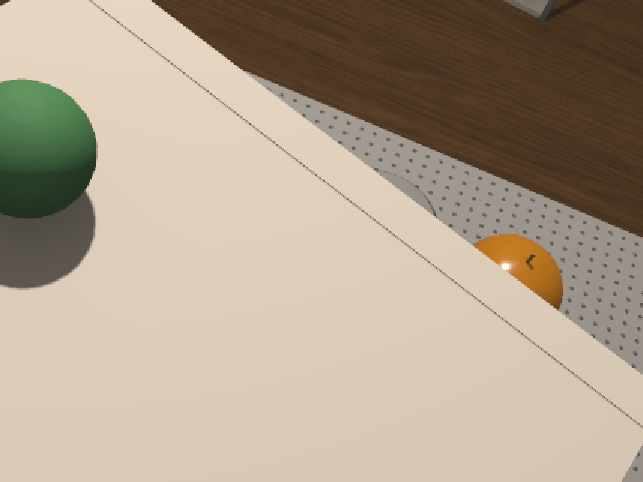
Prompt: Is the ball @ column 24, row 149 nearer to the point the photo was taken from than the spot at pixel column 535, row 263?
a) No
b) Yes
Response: b

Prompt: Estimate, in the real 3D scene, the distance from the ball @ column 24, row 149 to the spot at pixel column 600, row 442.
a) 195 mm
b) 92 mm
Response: a

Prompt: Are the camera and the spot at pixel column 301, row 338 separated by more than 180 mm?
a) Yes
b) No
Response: a

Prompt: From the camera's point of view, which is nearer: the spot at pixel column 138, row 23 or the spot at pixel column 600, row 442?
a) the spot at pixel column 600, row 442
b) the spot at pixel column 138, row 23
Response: a

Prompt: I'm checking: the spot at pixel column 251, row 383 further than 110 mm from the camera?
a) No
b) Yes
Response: b

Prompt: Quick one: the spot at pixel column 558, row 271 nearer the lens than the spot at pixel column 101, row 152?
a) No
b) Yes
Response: a

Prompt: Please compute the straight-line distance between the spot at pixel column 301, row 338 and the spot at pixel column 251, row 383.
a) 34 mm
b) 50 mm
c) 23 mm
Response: c

